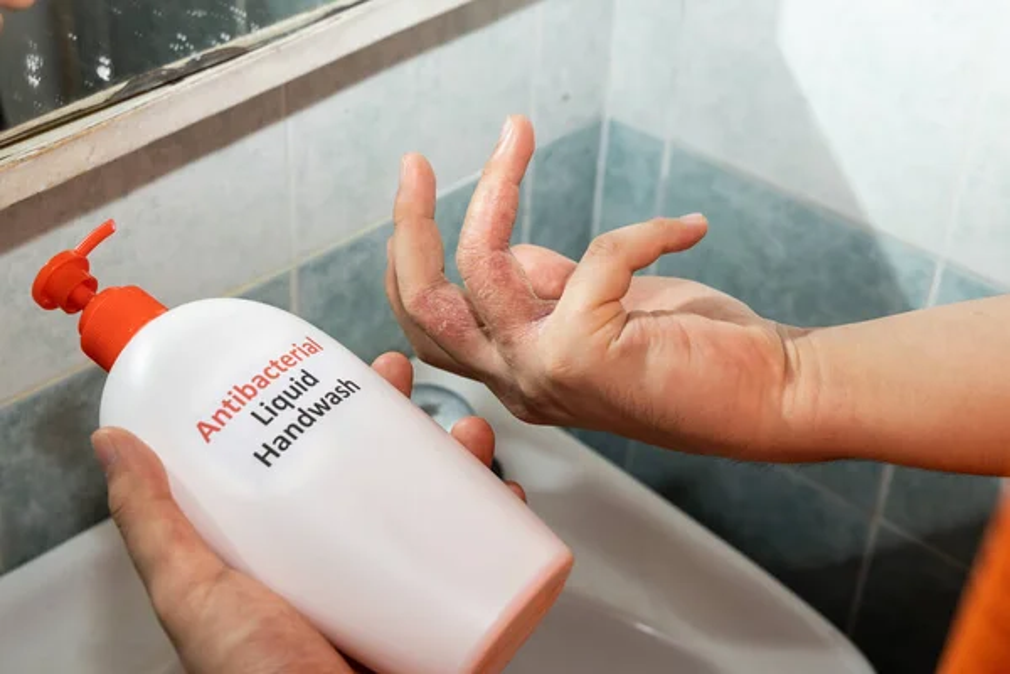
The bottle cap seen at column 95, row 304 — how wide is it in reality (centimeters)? I'd say 2.8 centimeters.
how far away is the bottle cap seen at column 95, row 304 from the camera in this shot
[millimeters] Approximately 698 millimeters.
